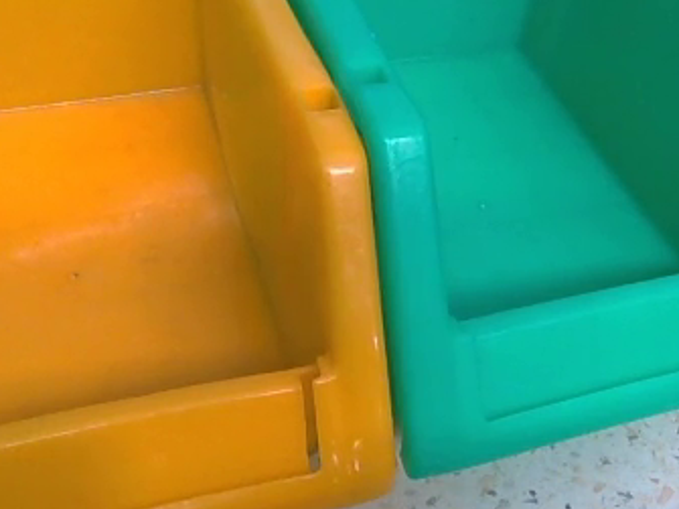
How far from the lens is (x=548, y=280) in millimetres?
226

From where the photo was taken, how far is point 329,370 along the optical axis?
146 millimetres

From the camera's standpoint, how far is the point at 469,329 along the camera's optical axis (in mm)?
151

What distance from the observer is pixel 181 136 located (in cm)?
25.9

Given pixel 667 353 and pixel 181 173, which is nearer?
pixel 667 353

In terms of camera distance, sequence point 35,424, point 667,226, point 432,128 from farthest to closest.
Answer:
point 432,128 → point 667,226 → point 35,424

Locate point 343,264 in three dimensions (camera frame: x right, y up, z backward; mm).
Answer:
(1, -2, -143)

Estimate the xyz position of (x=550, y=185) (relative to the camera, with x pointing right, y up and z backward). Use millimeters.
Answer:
(68, 22, -253)

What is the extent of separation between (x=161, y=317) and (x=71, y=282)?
0.03 meters

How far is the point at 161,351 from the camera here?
8.00 inches

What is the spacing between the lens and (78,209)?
9.27 inches

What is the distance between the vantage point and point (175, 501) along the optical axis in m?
0.14

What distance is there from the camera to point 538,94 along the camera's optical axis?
0.29 metres

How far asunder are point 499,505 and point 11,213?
0.521ft

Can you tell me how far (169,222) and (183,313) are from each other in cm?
3.4

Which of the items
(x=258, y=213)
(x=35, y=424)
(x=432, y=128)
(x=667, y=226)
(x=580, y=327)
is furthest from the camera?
(x=432, y=128)

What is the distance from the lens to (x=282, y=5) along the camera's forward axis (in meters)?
0.17

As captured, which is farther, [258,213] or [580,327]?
[258,213]

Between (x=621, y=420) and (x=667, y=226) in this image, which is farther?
(x=667, y=226)

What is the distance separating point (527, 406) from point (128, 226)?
5.13 inches

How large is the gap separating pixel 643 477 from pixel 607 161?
0.369 feet

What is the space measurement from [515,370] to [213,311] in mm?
90

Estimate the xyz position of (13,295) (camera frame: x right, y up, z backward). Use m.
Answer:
(-0.087, -0.011, -0.213)
